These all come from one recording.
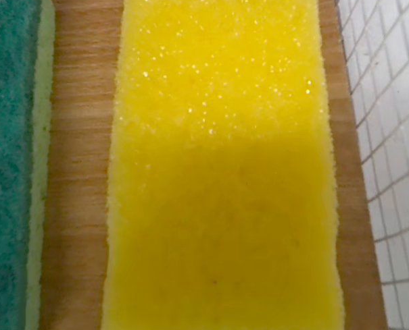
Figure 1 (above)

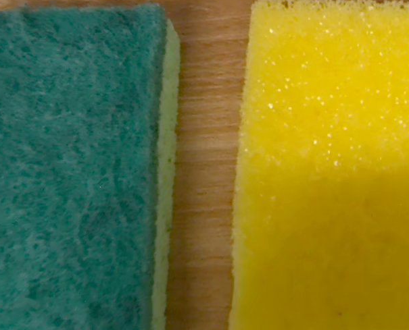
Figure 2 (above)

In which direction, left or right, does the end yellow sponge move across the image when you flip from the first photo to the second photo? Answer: right
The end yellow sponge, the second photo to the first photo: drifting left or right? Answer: left
